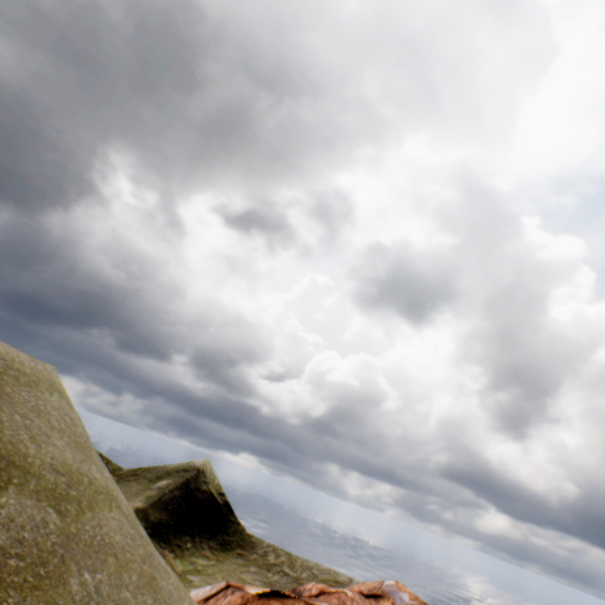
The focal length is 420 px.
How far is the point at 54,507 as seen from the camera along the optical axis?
7358 mm

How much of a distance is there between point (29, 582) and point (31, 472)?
2.10m

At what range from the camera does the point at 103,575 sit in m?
7.25

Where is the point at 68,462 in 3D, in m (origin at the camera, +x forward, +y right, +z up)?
(8.87, -4.97, -3.42)

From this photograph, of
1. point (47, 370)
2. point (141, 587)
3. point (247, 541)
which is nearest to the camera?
point (141, 587)

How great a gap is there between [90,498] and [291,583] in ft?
62.2

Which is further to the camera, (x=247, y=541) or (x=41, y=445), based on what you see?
(x=247, y=541)

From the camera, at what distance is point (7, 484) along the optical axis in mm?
6840

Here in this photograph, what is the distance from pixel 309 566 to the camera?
2497 cm

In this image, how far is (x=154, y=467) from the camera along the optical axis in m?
30.0

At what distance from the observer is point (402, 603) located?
19.8m

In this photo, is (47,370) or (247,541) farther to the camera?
(247,541)

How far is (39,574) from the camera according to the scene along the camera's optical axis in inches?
242

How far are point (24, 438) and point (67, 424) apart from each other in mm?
2279

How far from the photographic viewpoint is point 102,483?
32.2 ft

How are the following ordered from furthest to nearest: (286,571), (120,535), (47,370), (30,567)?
(286,571)
(47,370)
(120,535)
(30,567)

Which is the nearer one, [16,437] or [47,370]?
[16,437]

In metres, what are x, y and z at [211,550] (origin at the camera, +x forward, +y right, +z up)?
(24.38, -5.33, -14.70)

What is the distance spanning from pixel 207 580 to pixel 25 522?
62.8 ft

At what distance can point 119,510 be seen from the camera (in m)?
9.58

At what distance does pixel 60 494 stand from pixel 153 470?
24.3 m

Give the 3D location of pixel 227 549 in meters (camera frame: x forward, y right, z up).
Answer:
(25.04, -4.53, -15.02)

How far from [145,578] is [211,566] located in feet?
57.4
